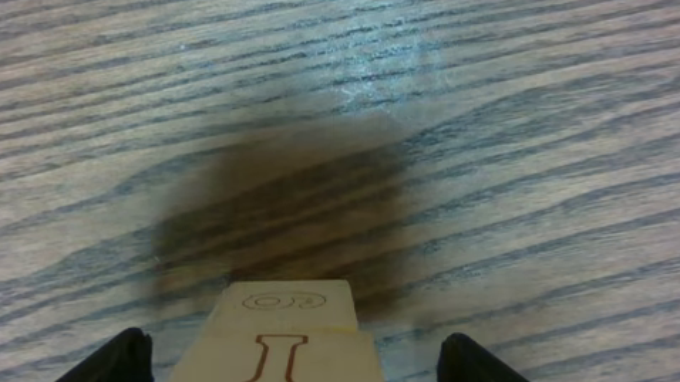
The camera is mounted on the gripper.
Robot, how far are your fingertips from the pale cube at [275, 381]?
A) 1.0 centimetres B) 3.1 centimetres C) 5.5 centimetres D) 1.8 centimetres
B
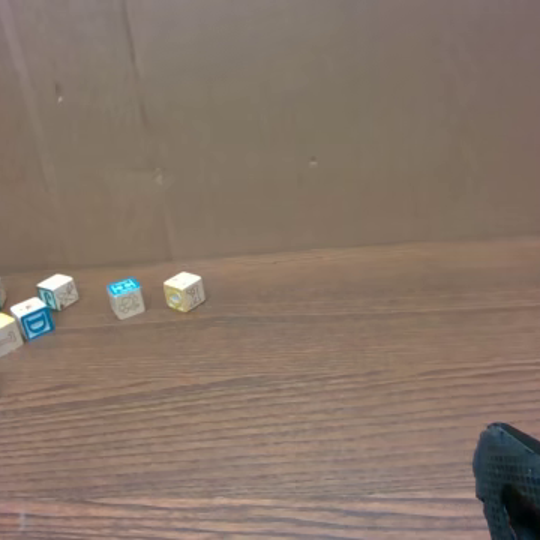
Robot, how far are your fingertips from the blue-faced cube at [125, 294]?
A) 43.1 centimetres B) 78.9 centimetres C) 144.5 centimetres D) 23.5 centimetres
A
